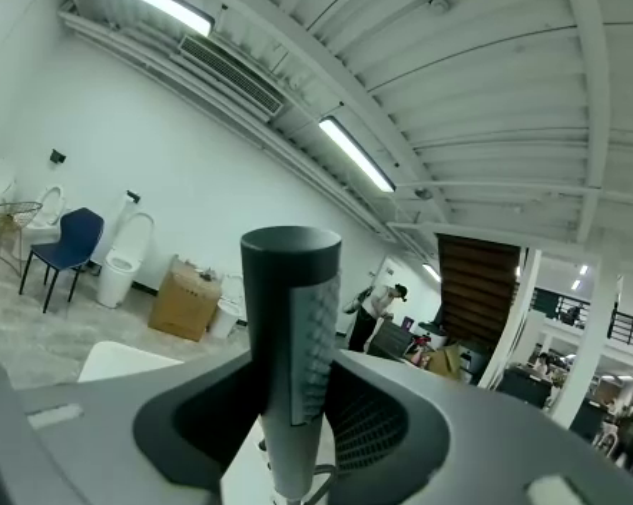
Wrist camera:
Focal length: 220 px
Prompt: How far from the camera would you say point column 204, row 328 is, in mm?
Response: 2108

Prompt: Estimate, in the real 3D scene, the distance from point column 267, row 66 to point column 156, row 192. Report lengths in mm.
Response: 1968

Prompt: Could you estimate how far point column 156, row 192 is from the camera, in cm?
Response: 224.4

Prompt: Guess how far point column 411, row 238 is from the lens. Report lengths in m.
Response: 4.018

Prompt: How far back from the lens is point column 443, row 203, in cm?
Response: 267.3

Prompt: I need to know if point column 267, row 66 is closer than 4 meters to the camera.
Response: Yes.

